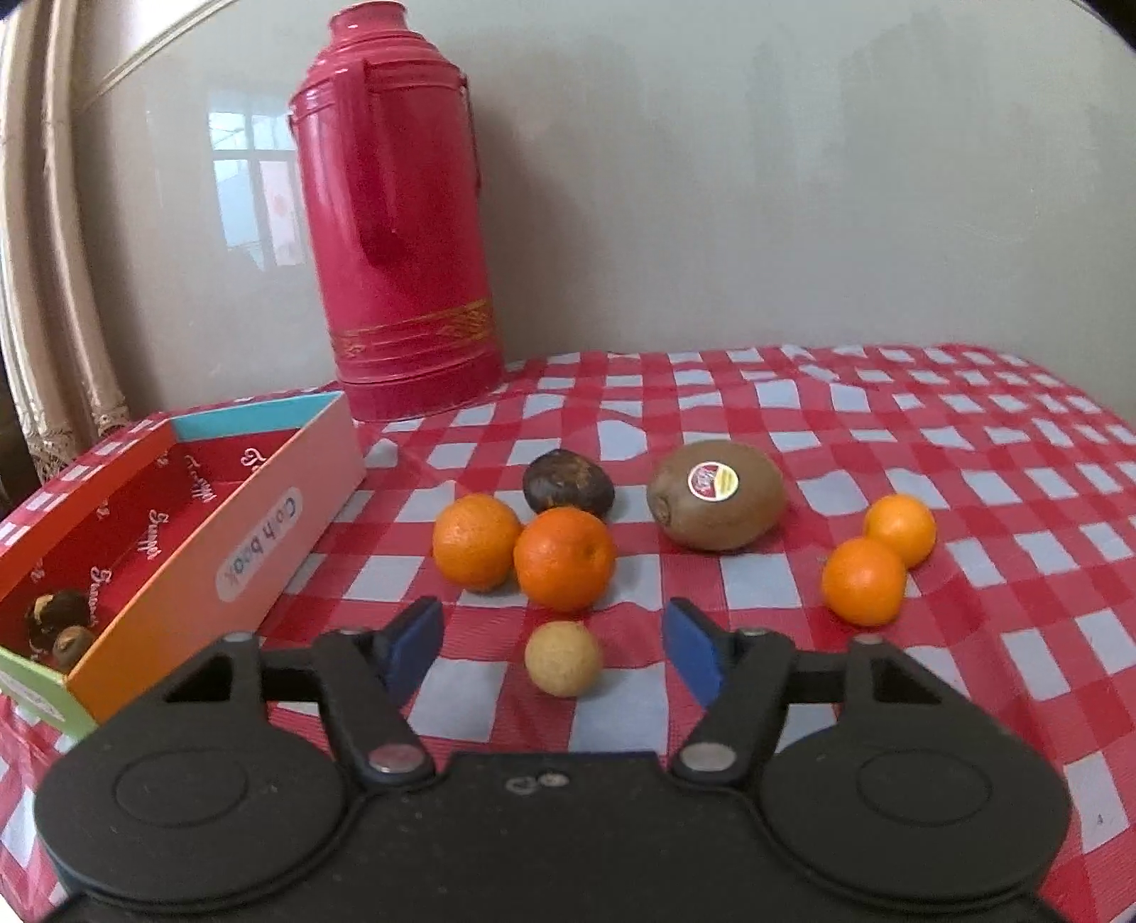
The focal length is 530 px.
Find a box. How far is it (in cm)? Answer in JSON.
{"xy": [219, 527], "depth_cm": 17.9}
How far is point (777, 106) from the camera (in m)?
0.369
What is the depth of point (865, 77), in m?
0.331
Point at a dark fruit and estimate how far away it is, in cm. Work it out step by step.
Pixel: (561, 478)
Edge pixels: (523, 478), (613, 486)
Size in pixels = sqrt((613 - 523)^2 + (486 - 478)^2) = 90 px
Physical size: about 4.2 cm
Distance = focal length * physical size / size in pixels = 530 * 4.2 / 90 = 24.7 cm
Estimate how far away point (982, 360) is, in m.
0.400
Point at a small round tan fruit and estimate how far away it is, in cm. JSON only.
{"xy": [561, 652], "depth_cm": 15.3}
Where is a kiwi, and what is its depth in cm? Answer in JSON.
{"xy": [716, 495], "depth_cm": 19.6}
